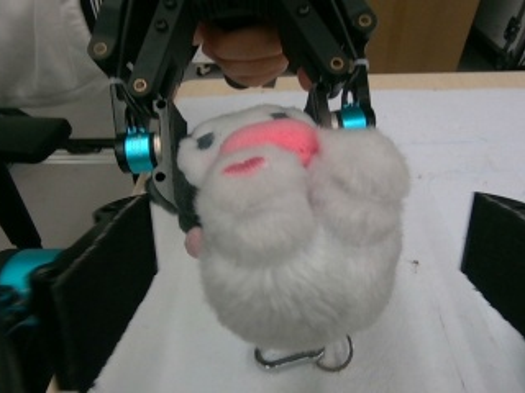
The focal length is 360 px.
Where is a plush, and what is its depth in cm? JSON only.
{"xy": [302, 184], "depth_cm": 7.0}
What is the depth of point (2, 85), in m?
0.299
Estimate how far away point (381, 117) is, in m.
0.465
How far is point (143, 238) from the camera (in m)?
0.090
